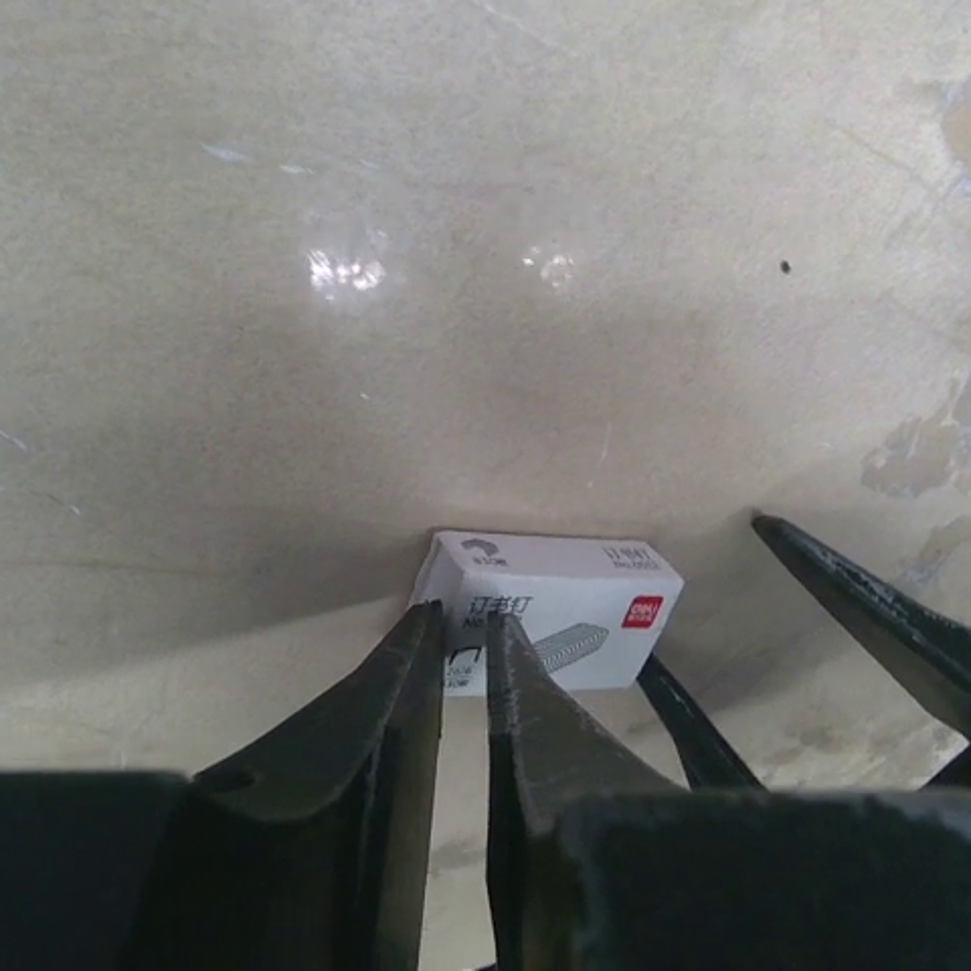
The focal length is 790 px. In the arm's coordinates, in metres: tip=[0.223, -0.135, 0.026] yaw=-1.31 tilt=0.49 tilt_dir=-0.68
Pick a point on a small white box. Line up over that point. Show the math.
Small white box: pixel (591, 601)
Spot straight below the gripper: (440, 581)
Gap right in the picture: about 0.028 m
Gap up in the picture: about -0.004 m
Picture right, in the arm's axes = (cos(yaw), sin(yaw)) = (cos(-1.31), sin(-1.31)) = (0.258, -0.966)
Picture up, in the arm's axes = (-sin(yaw), cos(yaw)) = (0.966, 0.258)
Move = gap right * picture right + gap up * picture up = 0.028 * (0.258, -0.966) + (-0.004) * (0.966, 0.258) = (0.003, -0.028) m
New position = tip + move = (0.223, -0.135) + (0.003, -0.028) = (0.226, -0.163) m
Distance to move = sqrt(0.003^2 + (-0.028)^2) = 0.028 m
Lined up before moving (within 0.02 m)? 0.028 >= 0.02, so no
